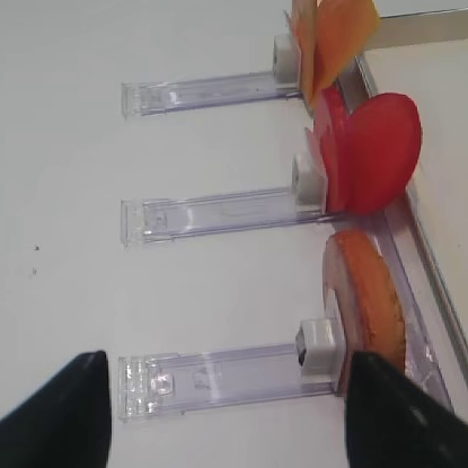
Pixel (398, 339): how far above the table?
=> It's 89 millimeters up.
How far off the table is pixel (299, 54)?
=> Its height is 39 millimeters.
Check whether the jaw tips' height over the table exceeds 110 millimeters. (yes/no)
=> yes
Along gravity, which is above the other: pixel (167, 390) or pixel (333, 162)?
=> It's pixel (333, 162).
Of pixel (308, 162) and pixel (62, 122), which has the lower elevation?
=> It's pixel (62, 122).
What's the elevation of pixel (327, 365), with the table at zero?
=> Its height is 27 millimeters.
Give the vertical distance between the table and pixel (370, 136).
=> It's 59 millimeters up.
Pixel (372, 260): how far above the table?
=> Its height is 96 millimeters.
